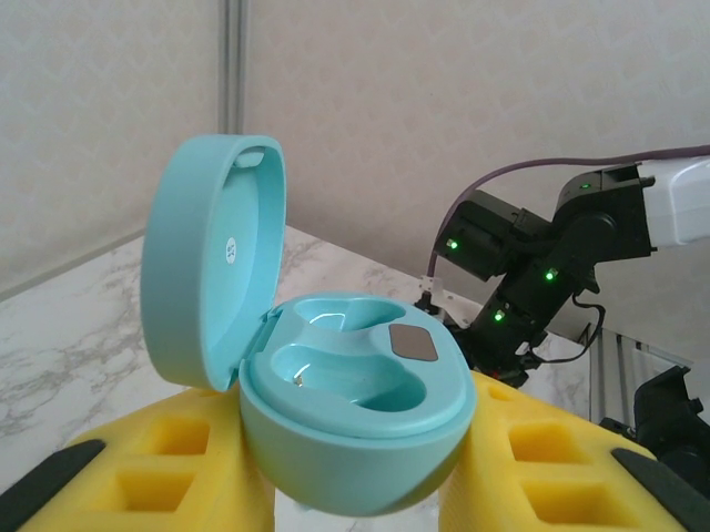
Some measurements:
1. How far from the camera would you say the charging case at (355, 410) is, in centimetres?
6.0 centimetres
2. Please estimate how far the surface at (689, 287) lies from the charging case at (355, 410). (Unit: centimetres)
75.0 centimetres
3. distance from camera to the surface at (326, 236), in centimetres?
86.6 centimetres
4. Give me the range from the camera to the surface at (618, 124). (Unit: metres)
0.577 metres
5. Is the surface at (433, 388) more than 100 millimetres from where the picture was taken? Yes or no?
No
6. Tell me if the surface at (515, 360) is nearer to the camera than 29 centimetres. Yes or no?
No
